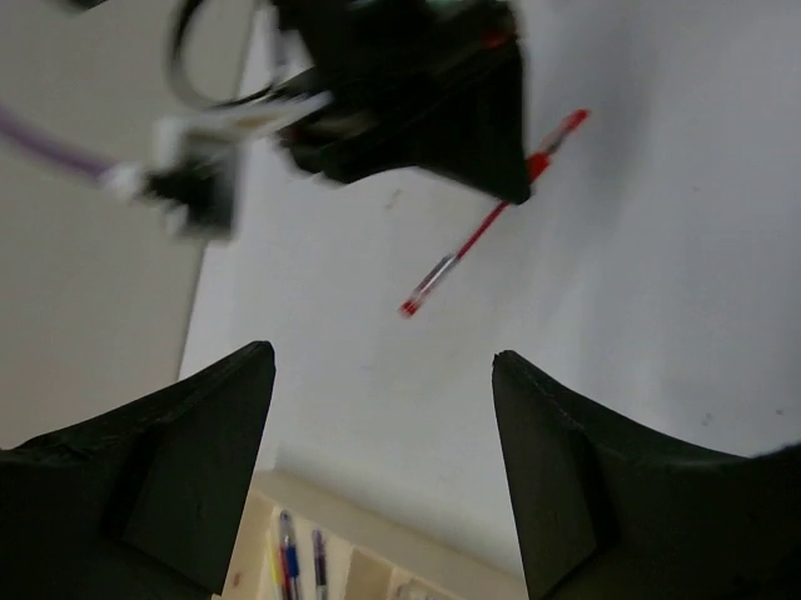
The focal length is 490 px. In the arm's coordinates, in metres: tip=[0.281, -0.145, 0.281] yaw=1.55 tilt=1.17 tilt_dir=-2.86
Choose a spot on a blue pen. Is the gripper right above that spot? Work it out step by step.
Blue pen: at (288, 531)
Going straight down, the gripper lands at: (603, 386)
Error right in the picture ≈ -0.320 m
Error up in the picture ≈ -0.149 m
Picture right, in the arm's axes = (cos(yaw), sin(yaw)) = (cos(1.55), sin(1.55)) = (0.021, 1.000)
Picture up, in the arm's axes = (-sin(yaw), cos(yaw)) = (-1.000, 0.021)
Move = error right × picture right + error up × picture up = -0.320 × (0.021, 1.000) + (-0.149) × (-1.000, 0.021) = (0.142, -0.323) m
Target = tip + move = (0.281, -0.145) + (0.142, -0.323) = (0.423, -0.468) m
Length of the move = √(0.142² + (-0.323)²) = 0.353 m
Lined up (within 0.02 m)? 0.353 ≥ 0.02, so no
